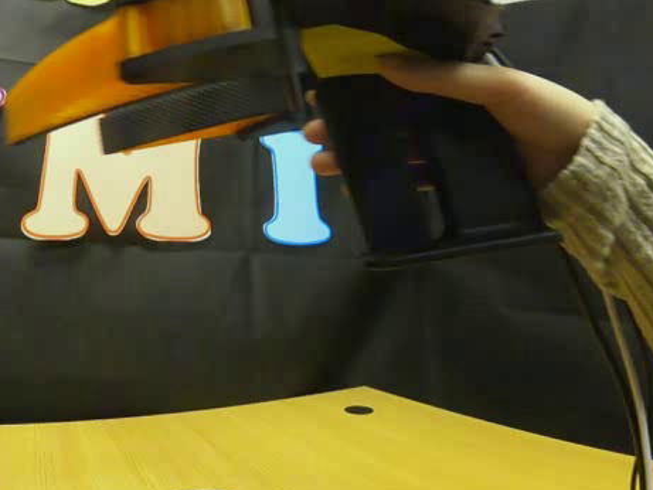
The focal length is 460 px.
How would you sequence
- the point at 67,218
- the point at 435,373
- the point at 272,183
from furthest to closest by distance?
the point at 435,373
the point at 272,183
the point at 67,218

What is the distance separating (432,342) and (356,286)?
0.242 metres

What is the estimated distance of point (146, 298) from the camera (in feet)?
2.313

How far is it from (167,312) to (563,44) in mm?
1107

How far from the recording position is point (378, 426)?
2.199 ft

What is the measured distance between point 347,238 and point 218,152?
0.354 m

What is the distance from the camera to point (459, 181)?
6.03 inches

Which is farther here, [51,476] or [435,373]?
[435,373]

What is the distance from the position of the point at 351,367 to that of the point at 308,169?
0.506m

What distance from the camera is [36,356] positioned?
57.1 cm

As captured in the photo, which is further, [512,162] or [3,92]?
[3,92]

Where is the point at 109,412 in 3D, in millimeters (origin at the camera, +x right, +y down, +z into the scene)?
(-362, 312, 637)

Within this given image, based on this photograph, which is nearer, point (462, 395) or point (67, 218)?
point (67, 218)

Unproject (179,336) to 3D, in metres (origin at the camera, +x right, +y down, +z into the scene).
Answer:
(-0.256, 0.177, 0.735)

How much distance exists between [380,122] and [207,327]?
69.1 cm

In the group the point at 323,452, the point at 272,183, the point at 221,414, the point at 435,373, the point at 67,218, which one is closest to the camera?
the point at 323,452

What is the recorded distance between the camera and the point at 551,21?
2.914 feet

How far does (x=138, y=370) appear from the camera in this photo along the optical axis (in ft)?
2.228

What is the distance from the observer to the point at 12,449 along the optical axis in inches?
16.53

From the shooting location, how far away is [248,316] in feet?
2.714

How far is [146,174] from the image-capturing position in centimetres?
72.8

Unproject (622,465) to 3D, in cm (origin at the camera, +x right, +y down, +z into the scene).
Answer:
(42.3, 31.6, 44.9)

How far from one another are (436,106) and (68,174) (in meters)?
0.660
